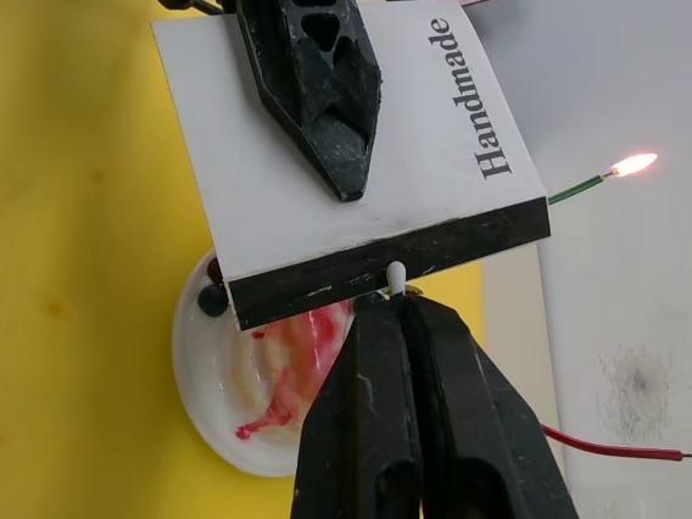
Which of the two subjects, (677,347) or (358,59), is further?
(677,347)

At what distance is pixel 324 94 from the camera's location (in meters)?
0.109

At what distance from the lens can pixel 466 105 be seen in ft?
0.426

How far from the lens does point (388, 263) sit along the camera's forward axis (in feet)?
0.375

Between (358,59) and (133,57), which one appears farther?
(133,57)

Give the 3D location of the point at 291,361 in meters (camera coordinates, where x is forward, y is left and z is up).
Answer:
(0.211, 0.024, -0.045)

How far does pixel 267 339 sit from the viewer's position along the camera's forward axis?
0.220 m

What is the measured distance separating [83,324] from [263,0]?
153mm

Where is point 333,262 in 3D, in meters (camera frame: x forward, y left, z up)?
(0.110, 0.003, -0.001)

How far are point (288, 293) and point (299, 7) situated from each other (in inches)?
2.59

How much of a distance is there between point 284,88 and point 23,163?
14.6cm

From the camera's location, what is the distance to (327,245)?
0.355ft

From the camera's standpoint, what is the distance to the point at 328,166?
108 millimetres

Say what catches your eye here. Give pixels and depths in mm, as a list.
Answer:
- black striking strip [349, 273]: 112 mm
- matchbox [300, 223]: 108 mm

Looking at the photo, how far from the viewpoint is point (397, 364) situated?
0.234 ft

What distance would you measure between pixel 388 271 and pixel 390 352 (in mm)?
42

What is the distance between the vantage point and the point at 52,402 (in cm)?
18.5

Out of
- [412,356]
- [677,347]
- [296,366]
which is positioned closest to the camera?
[412,356]
